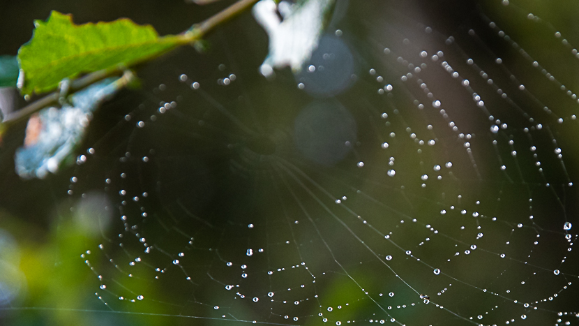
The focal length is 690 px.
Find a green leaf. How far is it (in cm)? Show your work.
Location: (86, 49)
Endpoints: (19, 60), (186, 36)
Apparent size = √((186 - 19)² + (60 - 36)²) = 169 px
Actual size ≈ 4.2 cm
Depth = focal length × actual size / apparent size = 690 × 4.2 / 169 = 17.1 cm
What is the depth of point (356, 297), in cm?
25.2
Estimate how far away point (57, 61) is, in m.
0.170
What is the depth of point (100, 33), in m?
0.173
